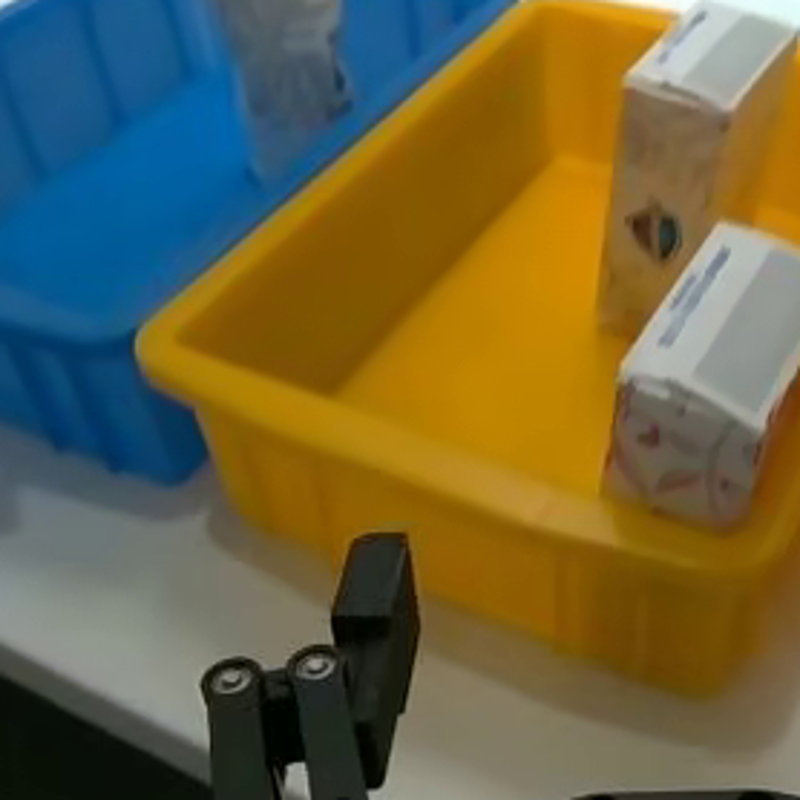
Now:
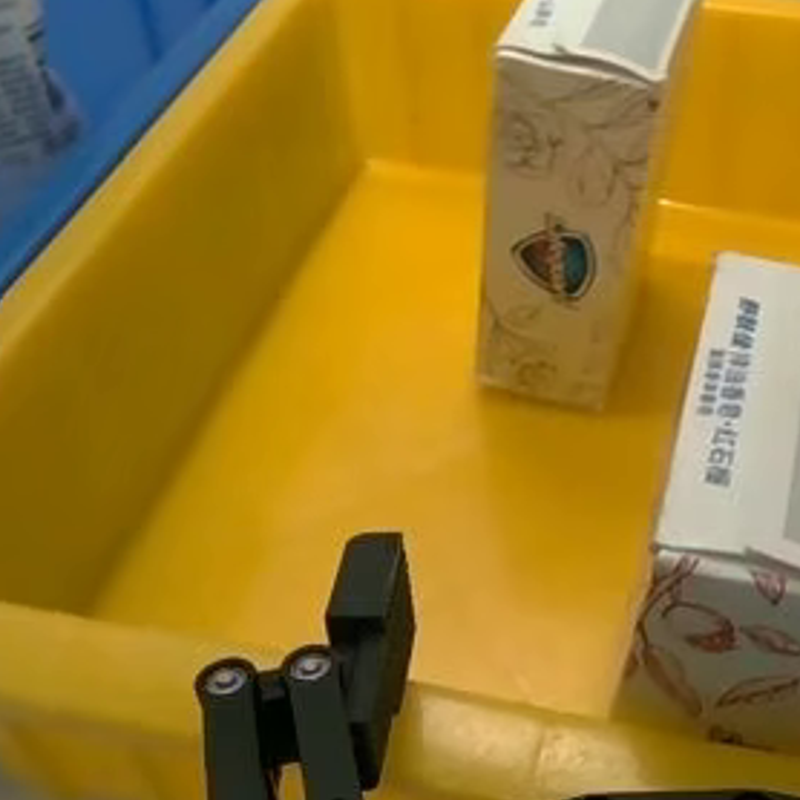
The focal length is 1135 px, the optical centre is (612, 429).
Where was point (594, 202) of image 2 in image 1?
[682, 192]
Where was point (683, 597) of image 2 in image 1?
[632, 406]
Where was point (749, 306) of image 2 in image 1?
[724, 253]
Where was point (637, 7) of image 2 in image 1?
[730, 58]
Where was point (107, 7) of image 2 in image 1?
[385, 19]
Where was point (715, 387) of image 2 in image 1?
[684, 295]
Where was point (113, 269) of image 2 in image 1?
[356, 197]
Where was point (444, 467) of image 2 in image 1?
[558, 373]
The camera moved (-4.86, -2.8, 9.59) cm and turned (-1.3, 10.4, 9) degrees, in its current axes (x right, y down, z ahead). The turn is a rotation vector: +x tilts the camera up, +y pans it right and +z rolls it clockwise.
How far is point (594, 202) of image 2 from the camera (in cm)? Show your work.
Same point in image 1: (682, 192)
Lens distortion: small
Without the rotation = (682, 192) rotated by (1.3, -10.4, -9) degrees = (435, 171)
Shift in x = 435 - 594 = -159 px
Pixels from centre = 435 - 612 = -177 px
Depth = (focal length * move right - pixels from centre * move ahead) / shift = (1135 * (-4.86) - (-177) * 9.59) / (-159) = (-5516.1 - (-1697.43)) / (-159) = -3818.67 / (-159) = 24.0 cm
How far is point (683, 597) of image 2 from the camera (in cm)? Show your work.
Same point in image 1: (632, 406)
Lens distortion: small
Without the rotation = (632, 406) rotated by (1.3, -10.4, -9) degrees = (419, 393)
Shift in x = 419 - 683 = -264 px
Pixels from centre = 419 - 612 = -193 px
Depth = (focal length * move right - pixels from centre * move ahead) / shift = (1135 * (-4.86) - (-193) * 9.59) / (-264) = (-5516.1 - (-1850.87)) / (-264) = -3665.23 / (-264) = 13.9 cm
